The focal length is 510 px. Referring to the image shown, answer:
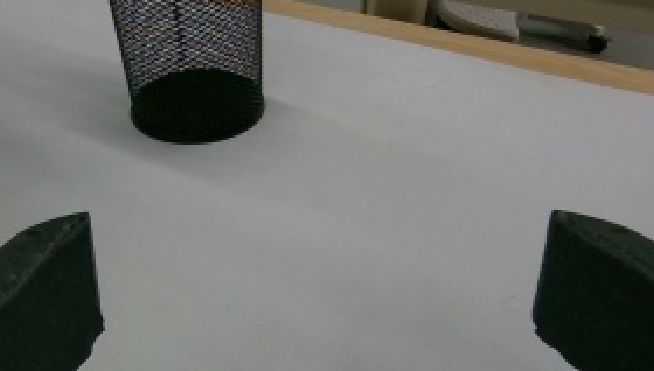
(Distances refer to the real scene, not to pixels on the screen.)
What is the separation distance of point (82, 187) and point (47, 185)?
19 mm

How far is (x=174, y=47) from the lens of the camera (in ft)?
0.817

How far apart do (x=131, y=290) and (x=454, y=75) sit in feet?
0.871

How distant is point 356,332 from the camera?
0.190 meters

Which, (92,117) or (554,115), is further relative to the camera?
(554,115)

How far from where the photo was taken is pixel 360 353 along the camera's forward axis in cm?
18.3

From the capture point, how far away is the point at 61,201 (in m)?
0.238

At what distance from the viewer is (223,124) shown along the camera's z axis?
284mm

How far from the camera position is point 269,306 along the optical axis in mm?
197

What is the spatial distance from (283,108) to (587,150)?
17.5 cm

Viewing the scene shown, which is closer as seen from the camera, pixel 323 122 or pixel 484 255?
pixel 484 255

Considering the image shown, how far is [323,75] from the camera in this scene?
1.179ft

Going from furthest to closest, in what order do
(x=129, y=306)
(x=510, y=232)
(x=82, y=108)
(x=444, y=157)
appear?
1. (x=82, y=108)
2. (x=444, y=157)
3. (x=510, y=232)
4. (x=129, y=306)

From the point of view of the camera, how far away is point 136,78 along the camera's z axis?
0.885 feet

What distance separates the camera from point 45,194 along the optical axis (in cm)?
24.1

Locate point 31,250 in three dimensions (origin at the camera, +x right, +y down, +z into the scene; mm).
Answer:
(-45, 10, 73)

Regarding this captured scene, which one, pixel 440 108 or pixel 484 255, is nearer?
pixel 484 255

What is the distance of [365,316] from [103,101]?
225 mm

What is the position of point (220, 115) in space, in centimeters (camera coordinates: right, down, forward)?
(-6.0, -3.9, 28.1)

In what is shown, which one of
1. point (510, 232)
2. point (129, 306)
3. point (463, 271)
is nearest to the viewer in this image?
point (129, 306)

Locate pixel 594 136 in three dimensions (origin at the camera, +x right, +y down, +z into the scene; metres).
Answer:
(0.153, -0.028, 0.311)
